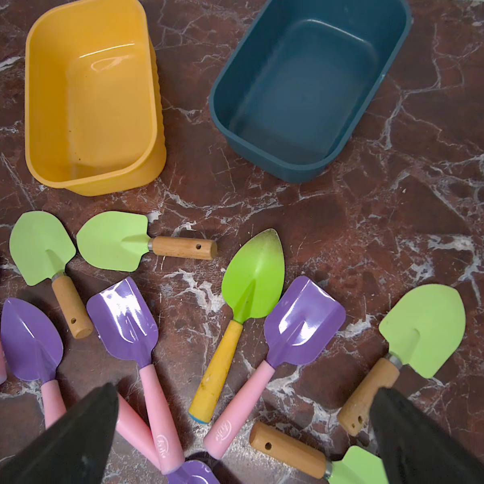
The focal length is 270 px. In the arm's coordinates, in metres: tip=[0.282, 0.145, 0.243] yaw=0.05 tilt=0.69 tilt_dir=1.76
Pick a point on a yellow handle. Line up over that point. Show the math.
Yellow handle: at (212, 384)
Going straight down, the gripper lands at: (267, 335)
Offset right in the picture ~ -0.058 m
Offset up in the picture ~ -0.045 m
Picture right, in the arm's axes = (cos(yaw), sin(yaw)) = (cos(0.05), sin(0.05)) = (0.999, 0.050)
Picture up, in the arm's axes = (-sin(yaw), cos(yaw)) = (-0.050, 0.999)
Move = offset right * picture right + offset up * picture up = -0.058 * (0.999, 0.050) + (-0.045) * (-0.050, 0.999) = (-0.056, -0.048) m
Target = tip + move = (0.282, 0.145) + (-0.056, -0.048) = (0.226, 0.097) m
Distance to move = sqrt((-0.056)**2 + (-0.048)**2) = 0.074 m
Lined up before moving (within 0.02 m)? 0.074 >= 0.02, so no
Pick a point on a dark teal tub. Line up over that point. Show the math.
Dark teal tub: at (303, 73)
Going straight down, the gripper lands at: (267, 335)
Offset right in the picture ~ 0.057 m
Offset up in the picture ~ 0.332 m
Picture right, in the arm's axes = (cos(yaw), sin(yaw)) = (cos(0.05), sin(0.05)) = (0.999, 0.050)
Picture up, in the arm's axes = (-sin(yaw), cos(yaw)) = (-0.050, 0.999)
Move = offset right * picture right + offset up * picture up = 0.057 * (0.999, 0.050) + 0.332 * (-0.050, 0.999) = (0.040, 0.335) m
Target = tip + move = (0.282, 0.145) + (0.040, 0.335) = (0.322, 0.480) m
Distance to move = sqrt(0.040**2 + 0.335**2) = 0.337 m
Lined up before moving (within 0.02 m)? 0.337 >= 0.02, so no
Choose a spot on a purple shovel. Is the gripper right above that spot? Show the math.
Purple shovel: at (306, 318)
Going straight down, the gripper lands at: (267, 335)
Offset right in the picture ~ 0.046 m
Offset up in the picture ~ 0.019 m
Picture right, in the arm's axes = (cos(yaw), sin(yaw)) = (cos(0.05), sin(0.05)) = (0.999, 0.050)
Picture up, in the arm's axes = (-sin(yaw), cos(yaw)) = (-0.050, 0.999)
Move = offset right * picture right + offset up * picture up = 0.046 * (0.999, 0.050) + 0.019 * (-0.050, 0.999) = (0.045, 0.021) m
Target = tip + move = (0.282, 0.145) + (0.045, 0.021) = (0.327, 0.166) m
Distance to move = sqrt(0.045**2 + 0.021**2) = 0.050 m
Lined up (within 0.02 m)? 0.050 >= 0.02, so no
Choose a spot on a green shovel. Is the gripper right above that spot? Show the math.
Green shovel: at (422, 326)
Going straight down, the gripper lands at: (267, 335)
Offset right in the picture ~ 0.177 m
Offset up in the picture ~ 0.011 m
Picture right, in the arm's axes = (cos(yaw), sin(yaw)) = (cos(0.05), sin(0.05)) = (0.999, 0.050)
Picture up, in the arm's axes = (-sin(yaw), cos(yaw)) = (-0.050, 0.999)
Move = offset right * picture right + offset up * picture up = 0.177 * (0.999, 0.050) + 0.011 * (-0.050, 0.999) = (0.176, 0.020) m
Target = tip + move = (0.282, 0.145) + (0.176, 0.020) = (0.458, 0.165) m
Distance to move = sqrt(0.176**2 + 0.020**2) = 0.177 m
Lined up (within 0.02 m)? 0.177 >= 0.02, so no
